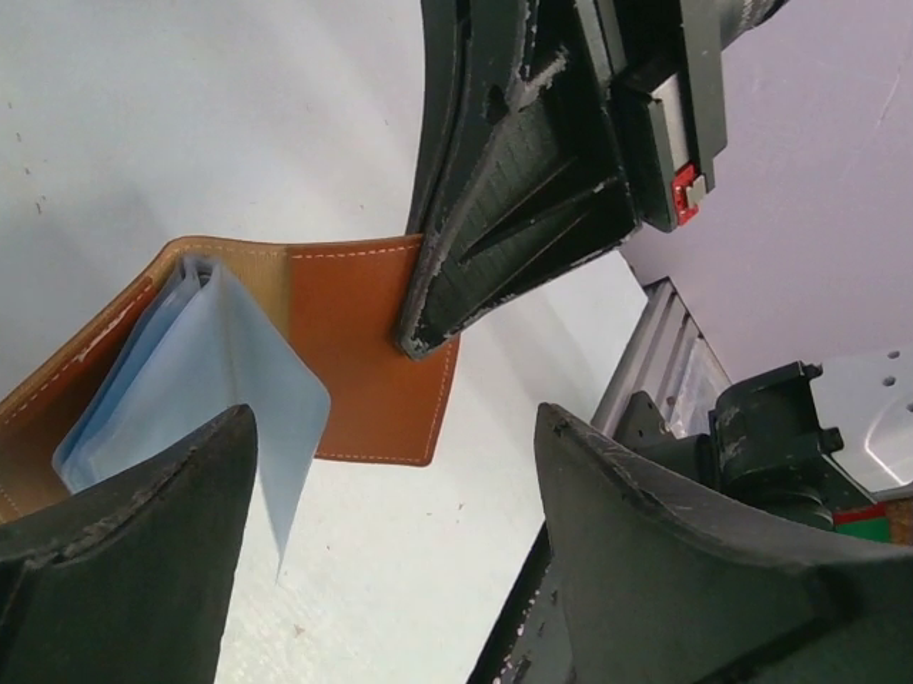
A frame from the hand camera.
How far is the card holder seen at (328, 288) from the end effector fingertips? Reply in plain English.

Distance from the claw tips to the card holder seen at (328, 288) is estimated at 4.5 cm.

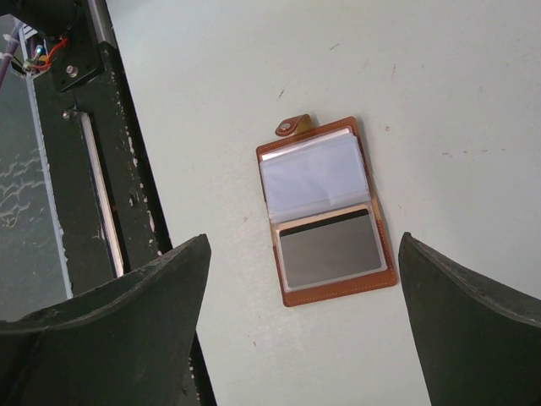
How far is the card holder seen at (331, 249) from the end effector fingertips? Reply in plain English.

Distance from the claw tips to the card holder seen at (331, 249) is estimated at 17.8 cm.

